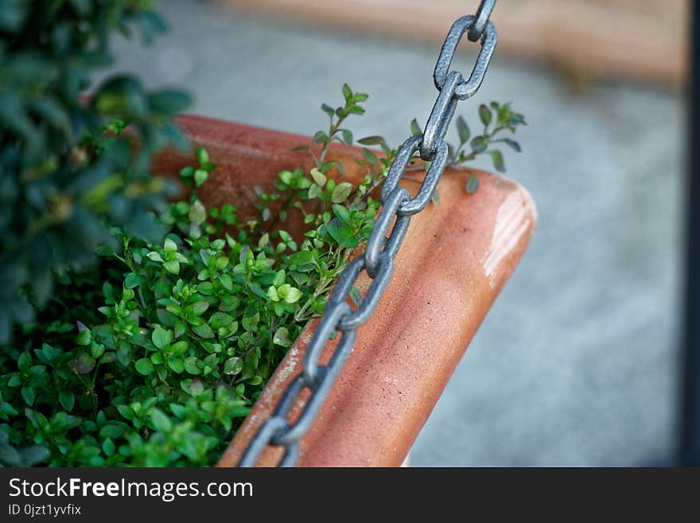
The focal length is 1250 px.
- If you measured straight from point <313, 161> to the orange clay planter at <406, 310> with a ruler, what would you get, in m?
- Best guess: 0.100 metres.
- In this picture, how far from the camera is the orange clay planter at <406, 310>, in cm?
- I'd estimate 55.8 centimetres.
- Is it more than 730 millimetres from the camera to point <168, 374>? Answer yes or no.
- no
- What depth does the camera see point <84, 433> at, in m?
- I'd say 0.541 metres.
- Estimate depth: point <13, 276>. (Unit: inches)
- I'd estimate 17.7 inches.
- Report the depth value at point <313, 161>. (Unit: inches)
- 24.2 inches from the camera.
